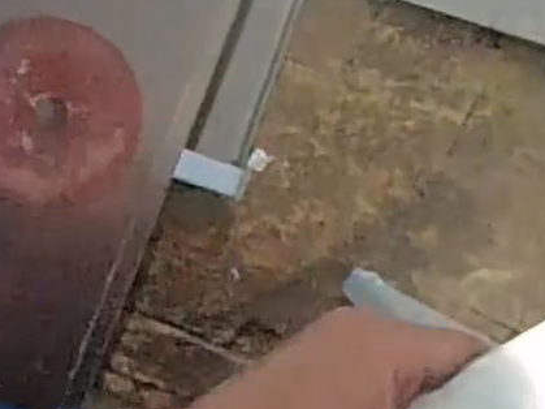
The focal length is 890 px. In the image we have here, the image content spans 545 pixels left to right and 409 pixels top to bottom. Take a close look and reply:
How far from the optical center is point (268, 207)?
0.509 meters

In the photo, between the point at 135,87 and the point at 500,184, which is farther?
the point at 500,184

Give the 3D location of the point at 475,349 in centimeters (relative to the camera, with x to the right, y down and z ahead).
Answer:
(6.4, 4.6, 29.2)

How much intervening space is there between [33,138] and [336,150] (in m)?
0.176

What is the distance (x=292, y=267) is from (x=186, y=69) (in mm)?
135

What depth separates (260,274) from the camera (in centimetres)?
51.2

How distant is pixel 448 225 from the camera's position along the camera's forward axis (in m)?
0.535

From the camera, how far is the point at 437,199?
20.96 inches

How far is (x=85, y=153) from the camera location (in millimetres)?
438

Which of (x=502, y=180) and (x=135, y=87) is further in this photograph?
(x=502, y=180)

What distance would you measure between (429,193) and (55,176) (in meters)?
0.221

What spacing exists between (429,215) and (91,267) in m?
0.203

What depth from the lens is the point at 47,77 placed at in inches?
16.76

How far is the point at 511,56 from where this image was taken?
1.754 ft

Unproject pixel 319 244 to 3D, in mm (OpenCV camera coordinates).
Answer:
(27, 23, 519)

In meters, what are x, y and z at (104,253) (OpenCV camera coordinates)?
(-0.085, 0.025, 0.449)

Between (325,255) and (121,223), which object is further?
(325,255)

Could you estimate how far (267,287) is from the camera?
51.4 centimetres

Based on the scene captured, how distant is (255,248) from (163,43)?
0.132 metres

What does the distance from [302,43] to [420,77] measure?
0.240 feet

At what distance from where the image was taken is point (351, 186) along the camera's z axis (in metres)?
0.520
